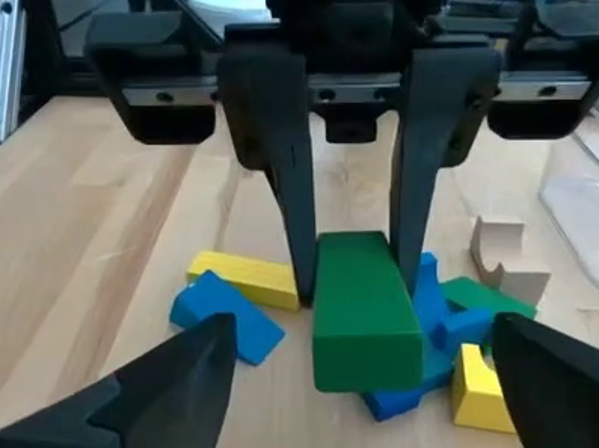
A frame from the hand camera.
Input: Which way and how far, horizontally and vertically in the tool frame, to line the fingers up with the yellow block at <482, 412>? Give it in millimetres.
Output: Move 67 mm right and 101 mm down.
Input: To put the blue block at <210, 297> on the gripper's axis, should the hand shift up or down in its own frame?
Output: Move down.
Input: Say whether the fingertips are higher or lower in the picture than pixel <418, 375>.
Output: The fingertips are higher in the picture.
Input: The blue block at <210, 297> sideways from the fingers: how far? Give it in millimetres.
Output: Just about 74 mm left.
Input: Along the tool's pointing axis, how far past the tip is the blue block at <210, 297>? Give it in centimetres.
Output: Approximately 15.6 cm.
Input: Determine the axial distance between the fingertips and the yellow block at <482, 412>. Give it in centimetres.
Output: The yellow block at <482, 412>: 9.6 cm.
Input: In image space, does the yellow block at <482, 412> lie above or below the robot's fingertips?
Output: In the 2D image, the yellow block at <482, 412> is below the robot's fingertips.
